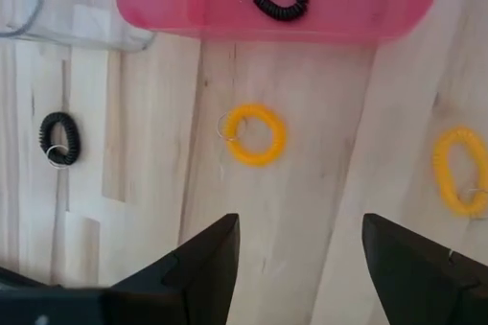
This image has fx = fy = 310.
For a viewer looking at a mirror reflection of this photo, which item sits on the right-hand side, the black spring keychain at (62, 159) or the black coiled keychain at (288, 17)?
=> the black spring keychain
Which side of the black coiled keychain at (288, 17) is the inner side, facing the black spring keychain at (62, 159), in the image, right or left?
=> left
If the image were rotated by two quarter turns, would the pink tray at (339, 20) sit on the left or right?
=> left
